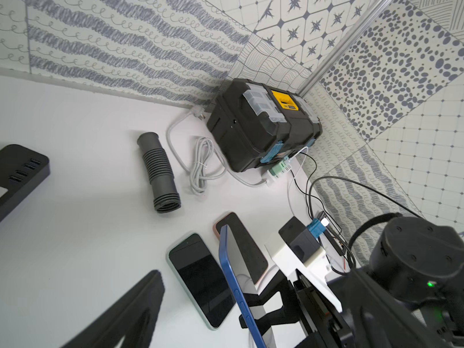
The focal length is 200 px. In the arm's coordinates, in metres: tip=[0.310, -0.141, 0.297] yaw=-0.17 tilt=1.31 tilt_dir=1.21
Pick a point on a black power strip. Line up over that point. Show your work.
Black power strip: pixel (24, 164)
Spot straight below the gripper: (129, 341)
Gap right in the image ≈ -0.213 m
Gap up in the image ≈ 0.164 m
Image right, in the arm's axes = (cos(yaw), sin(yaw)) = (cos(-0.17), sin(-0.17)) = (0.986, -0.169)
Image up, in the arm's axes = (-sin(yaw), cos(yaw)) = (0.169, 0.986)
Move = gap right · image right + gap up · image up = -0.213 · (0.986, -0.169) + 0.164 · (0.169, 0.986) = (-0.182, 0.198) m
Target = tip + move = (0.310, -0.141) + (-0.182, 0.198) = (0.128, 0.057) m
Distance to move = √((-0.182)² + 0.198²) = 0.269 m
Lined up already (within 0.02 m)? 0.269 ≥ 0.02, so no
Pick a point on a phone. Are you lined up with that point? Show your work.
Phone: pixel (199, 273)
Spot straight below the gripper: (129, 341)
Gap right in the image ≈ 0.078 m
Gap up in the image ≈ 0.094 m
Image right, in the arm's axes = (cos(yaw), sin(yaw)) = (cos(-0.17), sin(-0.17)) = (0.986, -0.169)
Image up, in the arm's axes = (-sin(yaw), cos(yaw)) = (0.169, 0.986)
Move = gap right · image right + gap up · image up = 0.078 · (0.986, -0.169) + 0.094 · (0.169, 0.986) = (0.093, 0.080) m
Target = tip + move = (0.310, -0.141) + (0.093, 0.080) = (0.403, -0.061) m
Distance to move = √(0.093² + 0.080²) = 0.123 m
Lined up (within 0.02 m)? 0.123 ≥ 0.02, so no
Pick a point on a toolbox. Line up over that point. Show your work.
Toolbox: pixel (262, 123)
Spot straight below the gripper: (129, 341)
Gap right in the image ≈ 0.109 m
Gap up in the image ≈ 0.386 m
Image right, in the arm's axes = (cos(yaw), sin(yaw)) = (cos(-0.17), sin(-0.17)) = (0.986, -0.169)
Image up, in the arm's axes = (-sin(yaw), cos(yaw)) = (0.169, 0.986)
Move = gap right · image right + gap up · image up = 0.109 · (0.986, -0.169) + 0.386 · (0.169, 0.986) = (0.173, 0.362) m
Target = tip + move = (0.310, -0.141) + (0.173, 0.362) = (0.483, 0.221) m
Distance to move = √(0.173² + 0.362²) = 0.401 m
Lined up already (within 0.02 m)? 0.401 ≥ 0.02, so no
